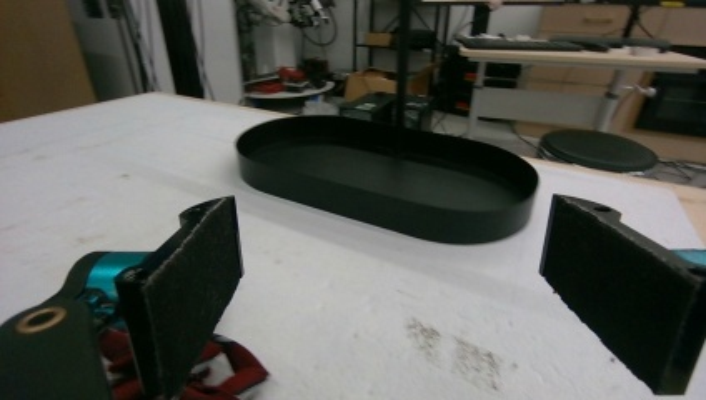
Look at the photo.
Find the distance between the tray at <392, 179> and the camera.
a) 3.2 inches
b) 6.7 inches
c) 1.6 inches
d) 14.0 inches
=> d)
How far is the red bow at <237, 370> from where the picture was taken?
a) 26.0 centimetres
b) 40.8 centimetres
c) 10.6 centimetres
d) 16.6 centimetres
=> d)
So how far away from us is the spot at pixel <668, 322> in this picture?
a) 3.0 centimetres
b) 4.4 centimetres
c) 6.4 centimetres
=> c)
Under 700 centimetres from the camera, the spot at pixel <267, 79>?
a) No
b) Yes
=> b)
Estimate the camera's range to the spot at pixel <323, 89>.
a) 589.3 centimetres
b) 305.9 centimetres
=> b)
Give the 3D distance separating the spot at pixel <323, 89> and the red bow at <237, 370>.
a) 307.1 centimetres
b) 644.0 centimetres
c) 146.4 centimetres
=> a)
